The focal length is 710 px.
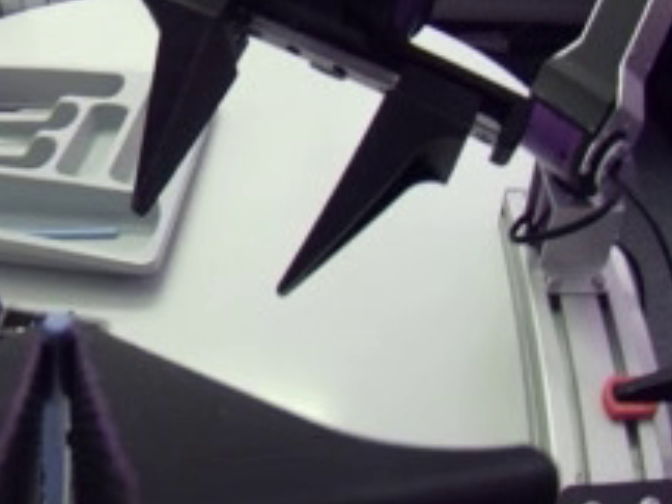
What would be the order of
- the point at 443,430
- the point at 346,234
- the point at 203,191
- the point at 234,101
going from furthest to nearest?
the point at 234,101, the point at 203,191, the point at 443,430, the point at 346,234

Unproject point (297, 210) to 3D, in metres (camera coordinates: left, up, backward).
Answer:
(0.035, 0.037, -0.626)

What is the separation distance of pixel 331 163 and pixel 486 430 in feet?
1.027

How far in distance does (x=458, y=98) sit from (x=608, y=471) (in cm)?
27.4

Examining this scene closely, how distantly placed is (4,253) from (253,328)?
219 millimetres

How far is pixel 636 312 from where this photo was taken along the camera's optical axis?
1.668 ft

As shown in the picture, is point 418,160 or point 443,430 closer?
point 418,160

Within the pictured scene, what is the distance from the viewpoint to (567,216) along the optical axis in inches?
19.15

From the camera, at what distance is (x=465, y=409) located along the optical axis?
48.1 centimetres

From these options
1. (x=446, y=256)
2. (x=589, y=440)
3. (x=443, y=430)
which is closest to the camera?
(x=589, y=440)

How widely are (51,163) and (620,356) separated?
500 millimetres

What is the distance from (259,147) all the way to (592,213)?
13.79 inches

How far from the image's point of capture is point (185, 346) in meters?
0.509

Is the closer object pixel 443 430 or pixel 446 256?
pixel 443 430

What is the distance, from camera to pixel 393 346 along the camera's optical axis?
20.43 inches

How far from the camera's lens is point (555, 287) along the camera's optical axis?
0.505 meters

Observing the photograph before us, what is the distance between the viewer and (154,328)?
51.9 centimetres

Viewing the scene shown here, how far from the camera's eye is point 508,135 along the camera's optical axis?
24.6 cm

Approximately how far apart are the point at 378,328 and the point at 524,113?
306mm

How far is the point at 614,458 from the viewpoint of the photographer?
406 mm

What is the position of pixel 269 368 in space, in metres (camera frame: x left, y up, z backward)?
(0.045, -0.082, -0.498)

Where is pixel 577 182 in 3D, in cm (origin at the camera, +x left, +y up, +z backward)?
(-17.0, 4.1, -46.8)

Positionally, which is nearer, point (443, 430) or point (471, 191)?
point (443, 430)
